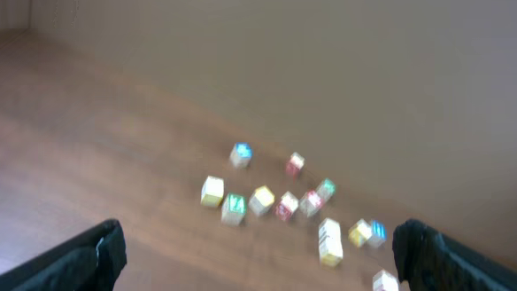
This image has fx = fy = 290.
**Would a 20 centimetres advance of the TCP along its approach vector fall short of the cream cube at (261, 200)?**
yes

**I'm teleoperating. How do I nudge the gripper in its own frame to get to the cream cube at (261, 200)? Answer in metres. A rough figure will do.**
0.01 metres left, then 0.26 metres down, then 0.33 metres forward

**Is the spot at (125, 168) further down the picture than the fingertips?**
no

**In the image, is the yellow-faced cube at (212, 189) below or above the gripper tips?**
above

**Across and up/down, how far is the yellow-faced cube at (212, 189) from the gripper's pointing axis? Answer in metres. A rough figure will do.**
0.09 metres left, then 0.22 metres down

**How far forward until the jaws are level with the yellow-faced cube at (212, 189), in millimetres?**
approx. 314 millimetres

